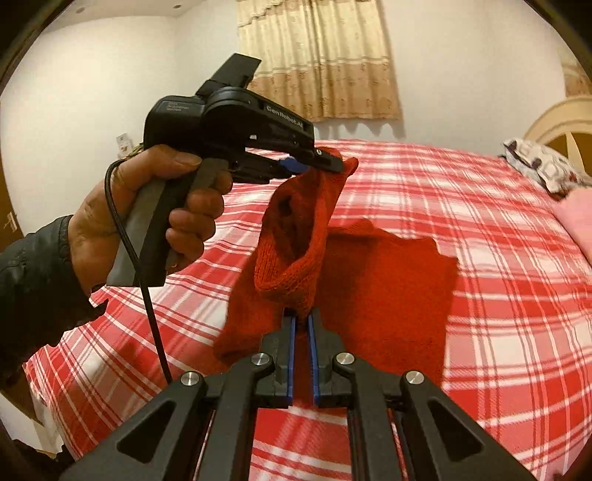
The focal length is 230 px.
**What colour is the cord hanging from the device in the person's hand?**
The cord is black.

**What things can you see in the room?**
I can see a bed, a piece of fabric held up above it, a curtain, a hand holding a black gripper handle, and pillows at the side.

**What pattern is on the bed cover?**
A plaid check

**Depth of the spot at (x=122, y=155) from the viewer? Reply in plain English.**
The z-distance from the camera to the spot at (x=122, y=155) is 150.4 cm.

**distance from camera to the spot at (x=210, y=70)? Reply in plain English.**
In this image, the depth of the spot at (x=210, y=70) is roughly 184.4 cm.

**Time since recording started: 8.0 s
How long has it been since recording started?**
8.0 s

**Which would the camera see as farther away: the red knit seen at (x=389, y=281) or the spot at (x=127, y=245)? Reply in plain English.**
When the red knit seen at (x=389, y=281) and the spot at (x=127, y=245) are compared by camera distance, the farther is the red knit seen at (x=389, y=281).

